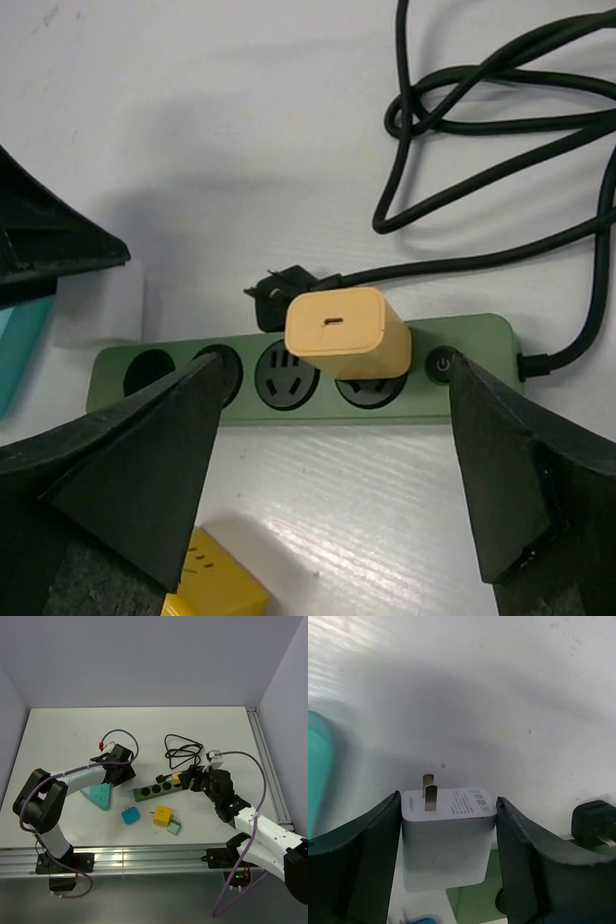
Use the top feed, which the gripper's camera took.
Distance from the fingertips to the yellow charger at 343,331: 5 cm.
